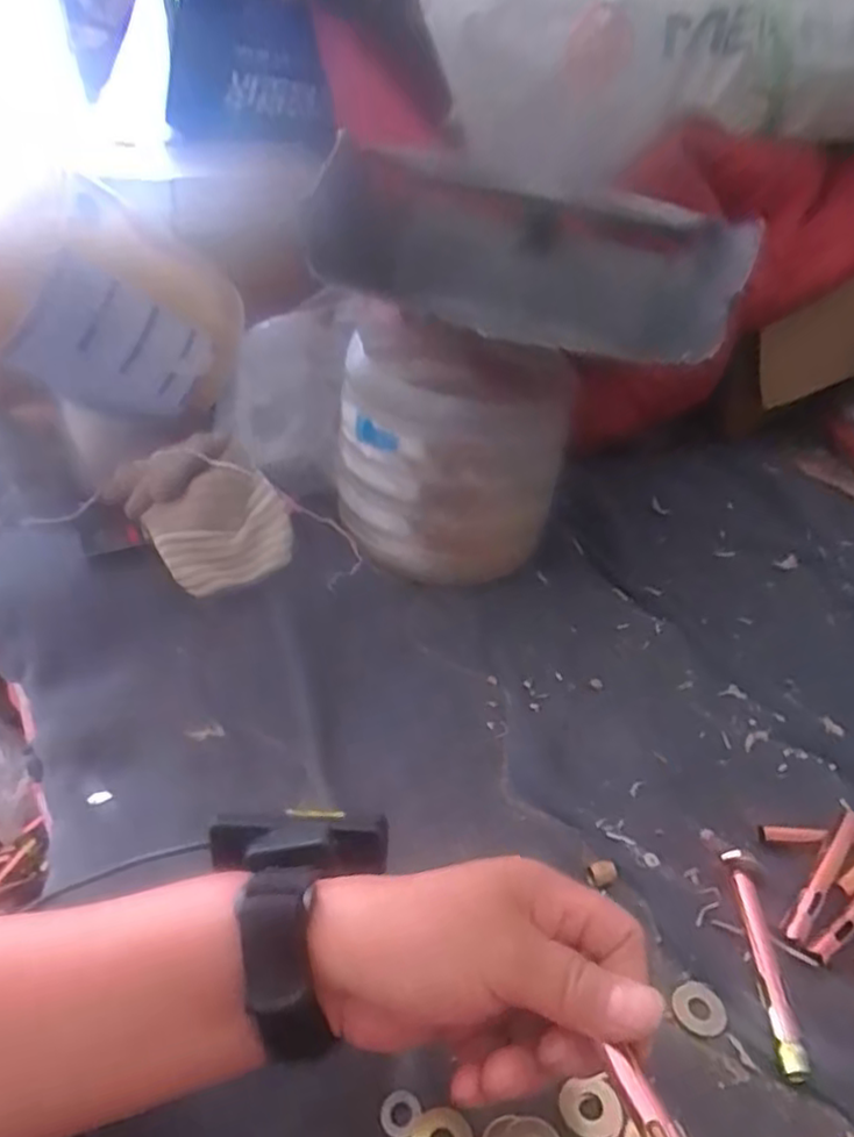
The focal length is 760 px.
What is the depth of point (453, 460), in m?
0.501
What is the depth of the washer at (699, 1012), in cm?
35.0
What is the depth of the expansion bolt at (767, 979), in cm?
36.2
